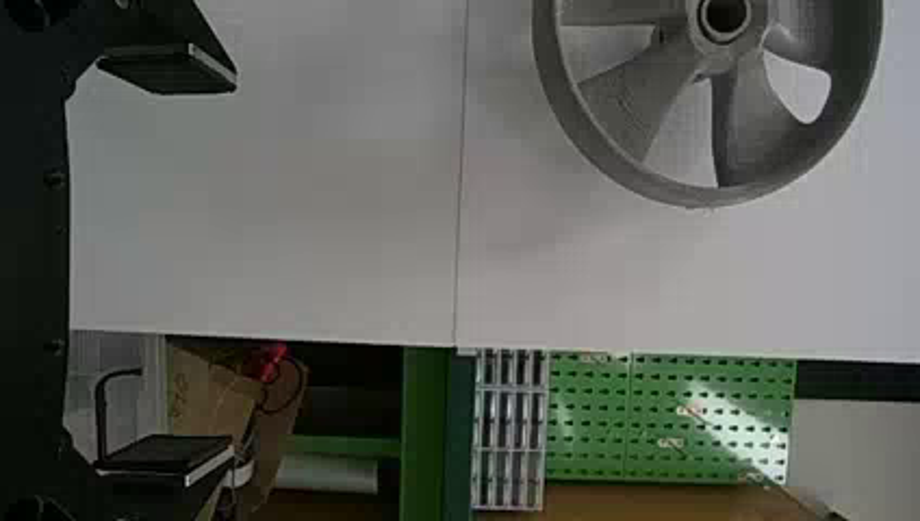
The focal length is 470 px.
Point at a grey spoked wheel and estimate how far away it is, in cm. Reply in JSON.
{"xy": [714, 37], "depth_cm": 35.4}
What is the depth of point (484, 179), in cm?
47.5
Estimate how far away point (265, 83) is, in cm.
46.9
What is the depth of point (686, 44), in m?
0.357
